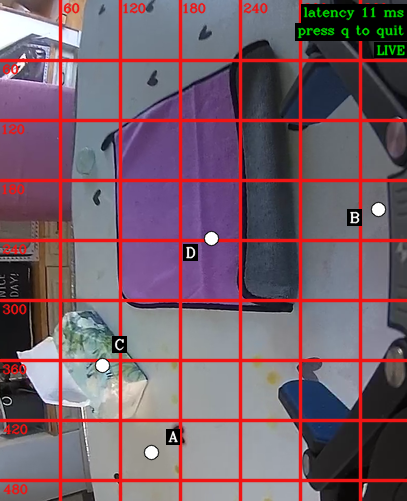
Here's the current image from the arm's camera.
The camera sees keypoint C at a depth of 51.9 centimeters.
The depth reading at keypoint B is 32.1 centimeters.
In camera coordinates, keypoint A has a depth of 53.1 centimeters.
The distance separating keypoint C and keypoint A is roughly 16.1 centimeters.
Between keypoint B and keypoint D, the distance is 20.2 centimeters.
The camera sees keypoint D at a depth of 45.6 centimeters.
